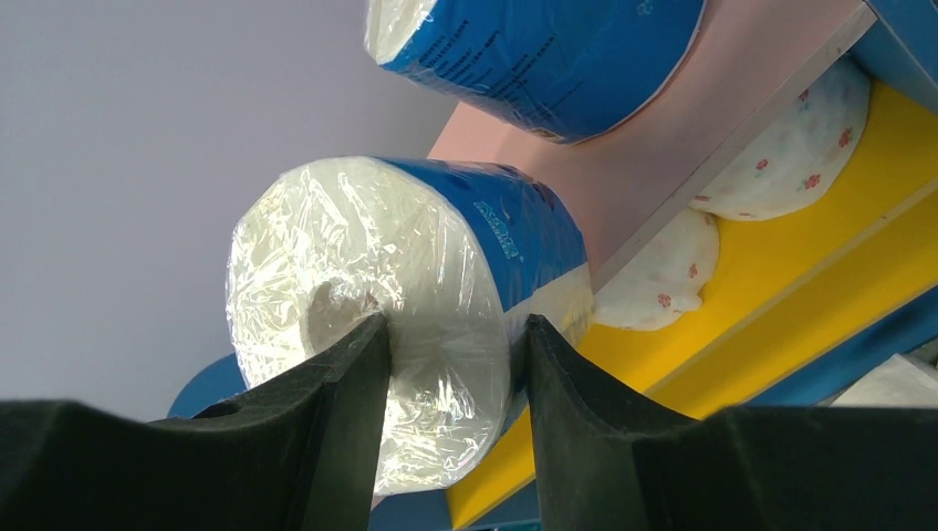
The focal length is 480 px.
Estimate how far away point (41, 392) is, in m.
0.50
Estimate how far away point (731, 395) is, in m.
0.41
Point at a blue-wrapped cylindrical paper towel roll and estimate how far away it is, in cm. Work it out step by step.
Position in the image: (558, 63)
Edge pixels: (392, 71), (674, 71)
Apparent size = 674 - 392 = 282 px
Real size: about 11.3 cm
Depth = focal length * real size / apparent size = 480 * 11.3 / 282 = 19.2 cm
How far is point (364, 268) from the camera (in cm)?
14.1
